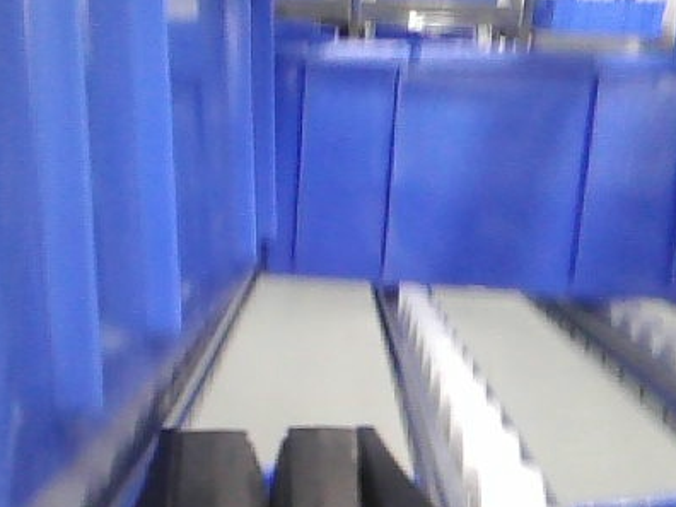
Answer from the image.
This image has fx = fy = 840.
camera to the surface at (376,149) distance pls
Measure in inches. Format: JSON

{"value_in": 24.9}

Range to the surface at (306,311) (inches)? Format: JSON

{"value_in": 22.6}

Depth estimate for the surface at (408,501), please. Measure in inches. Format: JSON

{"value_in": 3.6}

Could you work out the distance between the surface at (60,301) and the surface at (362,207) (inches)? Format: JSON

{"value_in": 17.1}

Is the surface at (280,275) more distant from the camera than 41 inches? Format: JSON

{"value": false}

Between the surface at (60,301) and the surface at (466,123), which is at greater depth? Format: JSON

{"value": "surface at (466,123)"}

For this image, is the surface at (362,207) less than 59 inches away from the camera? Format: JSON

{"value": true}

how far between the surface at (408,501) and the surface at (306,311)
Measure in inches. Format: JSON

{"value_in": 19.1}

